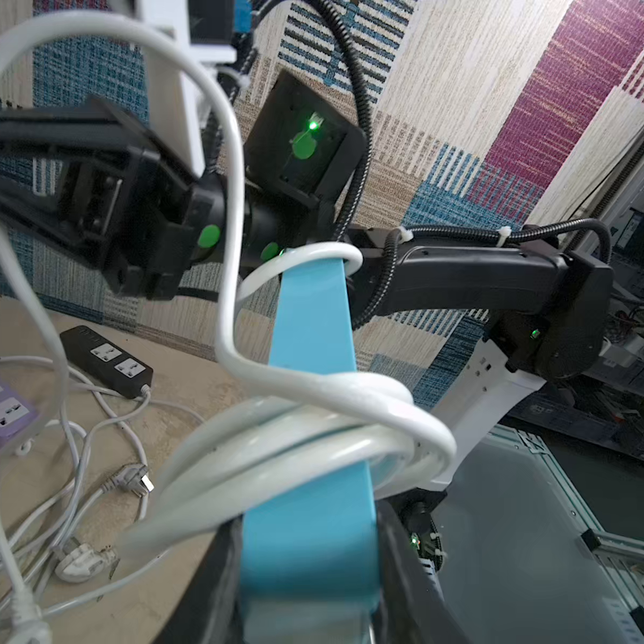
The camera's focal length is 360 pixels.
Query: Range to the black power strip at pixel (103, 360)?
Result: 22.4in
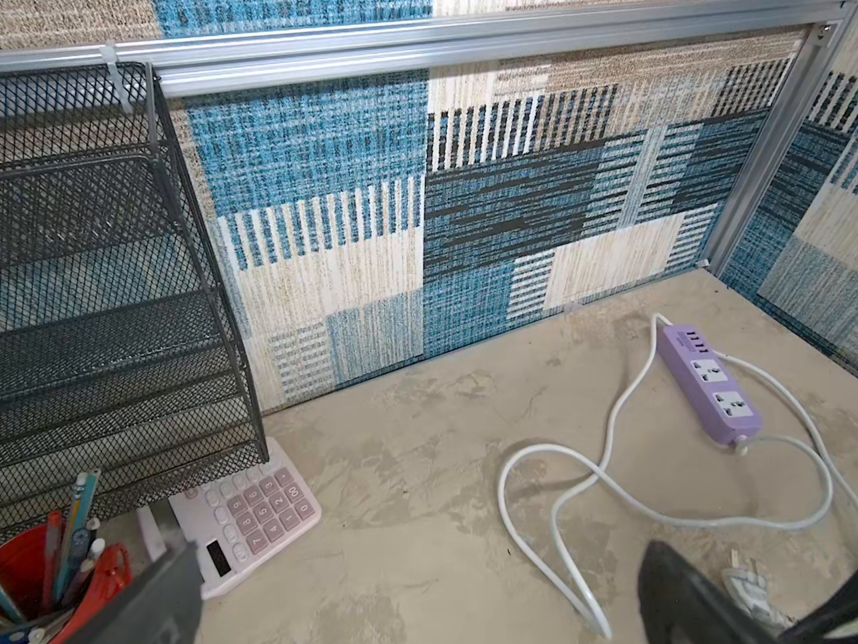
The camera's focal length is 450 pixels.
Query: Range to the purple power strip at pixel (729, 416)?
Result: 20.7in
